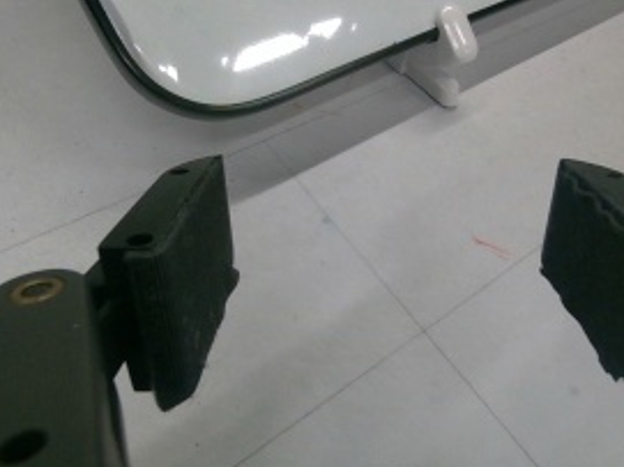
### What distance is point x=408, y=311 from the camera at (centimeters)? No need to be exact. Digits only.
15

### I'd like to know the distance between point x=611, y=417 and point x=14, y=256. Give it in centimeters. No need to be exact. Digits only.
18

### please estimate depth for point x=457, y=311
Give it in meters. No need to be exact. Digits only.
0.15

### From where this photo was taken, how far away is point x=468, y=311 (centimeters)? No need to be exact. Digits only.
15

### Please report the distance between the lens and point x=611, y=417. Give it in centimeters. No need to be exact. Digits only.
14

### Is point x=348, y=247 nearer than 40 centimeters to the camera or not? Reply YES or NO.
YES.

